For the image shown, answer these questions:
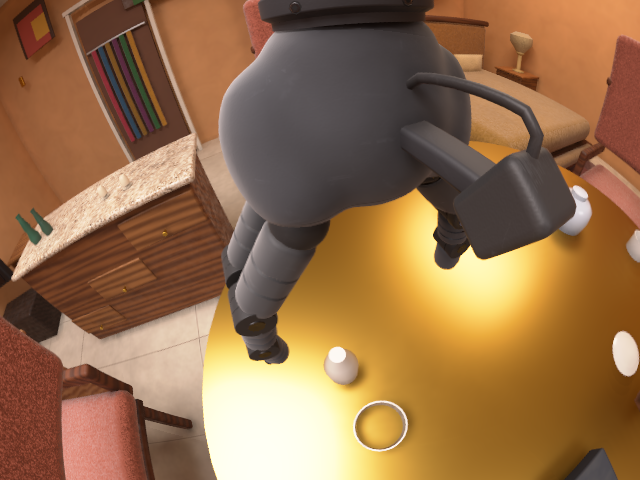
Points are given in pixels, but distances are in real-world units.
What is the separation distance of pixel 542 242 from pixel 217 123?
349.4 cm

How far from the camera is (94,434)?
0.539m

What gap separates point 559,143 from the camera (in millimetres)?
1509

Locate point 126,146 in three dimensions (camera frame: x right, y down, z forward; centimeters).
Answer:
(-237.2, -114.6, 259.7)

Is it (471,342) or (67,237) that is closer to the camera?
(471,342)

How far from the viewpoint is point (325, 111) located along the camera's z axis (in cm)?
7.0

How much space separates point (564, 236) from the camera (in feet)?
1.840

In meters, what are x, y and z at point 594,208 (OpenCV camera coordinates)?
(0.968, -0.111, 0.600)

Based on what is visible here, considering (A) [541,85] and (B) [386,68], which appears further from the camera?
(A) [541,85]

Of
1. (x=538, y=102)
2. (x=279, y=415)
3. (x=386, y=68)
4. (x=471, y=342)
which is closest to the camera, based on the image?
(x=386, y=68)

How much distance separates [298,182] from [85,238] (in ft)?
4.528

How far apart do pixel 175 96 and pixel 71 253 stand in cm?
250.7

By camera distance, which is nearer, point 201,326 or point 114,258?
point 114,258

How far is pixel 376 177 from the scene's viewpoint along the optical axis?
8.3cm

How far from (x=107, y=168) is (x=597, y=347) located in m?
4.416

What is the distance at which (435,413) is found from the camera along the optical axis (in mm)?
378

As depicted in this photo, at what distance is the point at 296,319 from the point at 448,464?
41.8 centimetres

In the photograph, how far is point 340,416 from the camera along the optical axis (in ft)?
1.333

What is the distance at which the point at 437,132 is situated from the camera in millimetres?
68

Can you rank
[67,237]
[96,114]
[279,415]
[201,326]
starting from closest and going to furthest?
[279,415]
[67,237]
[201,326]
[96,114]

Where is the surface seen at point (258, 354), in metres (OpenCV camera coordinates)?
(-0.039, 0.073, 0.159)

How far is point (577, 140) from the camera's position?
1.628 metres

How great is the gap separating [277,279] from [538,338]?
0.597 meters
